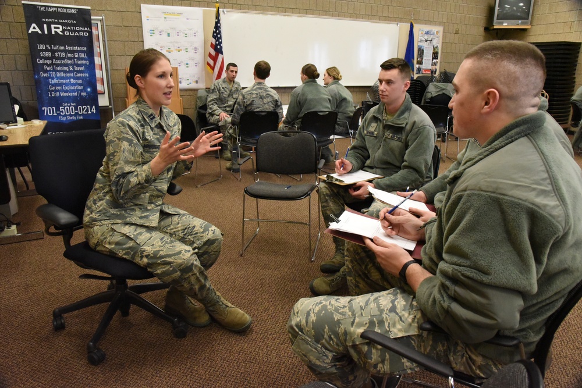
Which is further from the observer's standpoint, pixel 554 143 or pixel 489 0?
pixel 489 0

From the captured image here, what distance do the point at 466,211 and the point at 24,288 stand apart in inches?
99.4

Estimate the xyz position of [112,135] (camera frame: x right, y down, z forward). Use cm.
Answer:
(-79, -26, 174)

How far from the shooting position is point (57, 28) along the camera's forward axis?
461 centimetres

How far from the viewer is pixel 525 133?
1.01 meters

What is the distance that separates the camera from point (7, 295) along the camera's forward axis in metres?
2.30

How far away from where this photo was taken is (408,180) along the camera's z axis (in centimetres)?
229

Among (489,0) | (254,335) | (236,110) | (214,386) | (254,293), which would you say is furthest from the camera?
(489,0)

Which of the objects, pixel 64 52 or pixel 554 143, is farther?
pixel 64 52

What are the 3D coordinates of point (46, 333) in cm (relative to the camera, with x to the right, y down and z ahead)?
(-123, 70, 198)

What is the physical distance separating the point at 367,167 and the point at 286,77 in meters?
4.46

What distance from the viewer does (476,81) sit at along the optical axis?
1.07 m

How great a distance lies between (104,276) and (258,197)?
3.54ft

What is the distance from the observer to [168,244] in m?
1.78

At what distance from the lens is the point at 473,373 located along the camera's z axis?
1.10 metres

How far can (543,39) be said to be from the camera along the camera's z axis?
25.8 ft

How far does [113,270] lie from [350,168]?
1.45 m

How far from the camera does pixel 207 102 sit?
5.25m

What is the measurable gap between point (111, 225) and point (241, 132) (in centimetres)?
271

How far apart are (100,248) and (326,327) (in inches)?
43.9

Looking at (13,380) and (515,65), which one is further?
(13,380)

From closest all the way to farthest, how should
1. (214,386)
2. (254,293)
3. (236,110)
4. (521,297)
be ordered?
(521,297) → (214,386) → (254,293) → (236,110)

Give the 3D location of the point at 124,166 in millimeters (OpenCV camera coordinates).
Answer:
(-725, -122, 1722)
